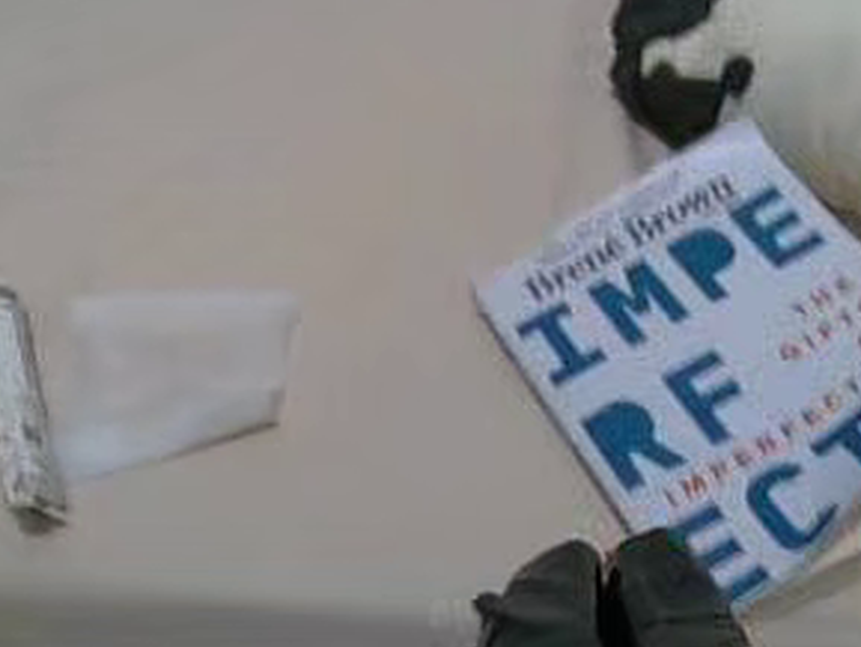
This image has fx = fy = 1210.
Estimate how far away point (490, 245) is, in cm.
54.2
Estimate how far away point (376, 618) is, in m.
0.439
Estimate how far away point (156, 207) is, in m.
0.579
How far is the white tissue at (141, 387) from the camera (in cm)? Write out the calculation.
Real span ≈ 9.8 cm
Edges: (52, 387), (284, 387)
Span in the image = 284 − 52 = 232 px
Distance from the camera = focal length × real span ÷ span in the image = 1210 × 9.8 ÷ 232 = 51.1 cm
